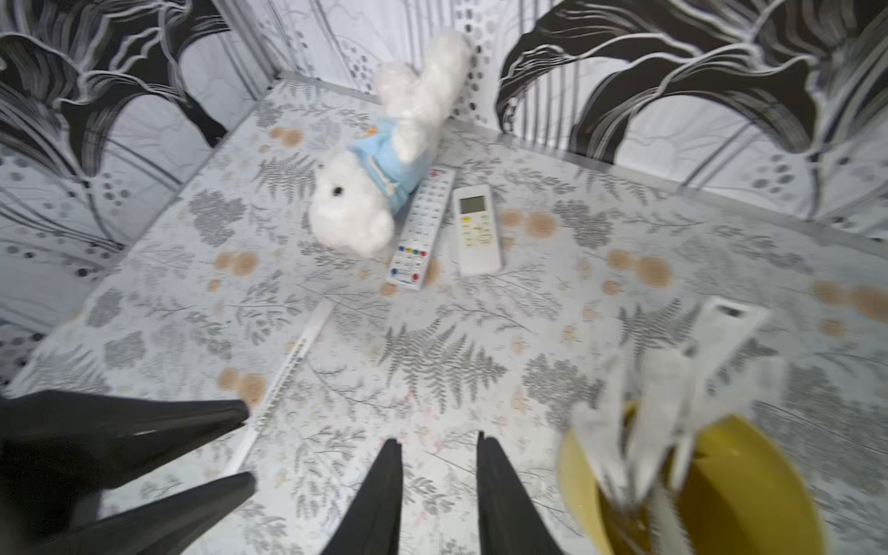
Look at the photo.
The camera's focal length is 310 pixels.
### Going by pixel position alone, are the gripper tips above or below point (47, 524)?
The gripper tips appear above point (47, 524) in the image.

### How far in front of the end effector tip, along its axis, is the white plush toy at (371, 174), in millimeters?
The white plush toy at (371, 174) lies ahead of the gripper tips, along the gripper axis, by 340 mm.

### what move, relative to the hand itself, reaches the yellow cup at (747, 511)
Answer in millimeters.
The arm brings its fingertips to the yellow cup at (747, 511) by translating the gripper 205 mm right, 135 mm down and 60 mm forward.

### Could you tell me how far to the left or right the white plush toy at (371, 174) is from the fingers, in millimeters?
The horizontal offset in the image from the tool tip to the white plush toy at (371, 174) is 89 mm left.

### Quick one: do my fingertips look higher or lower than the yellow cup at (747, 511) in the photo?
The fingertips are higher in the photo.

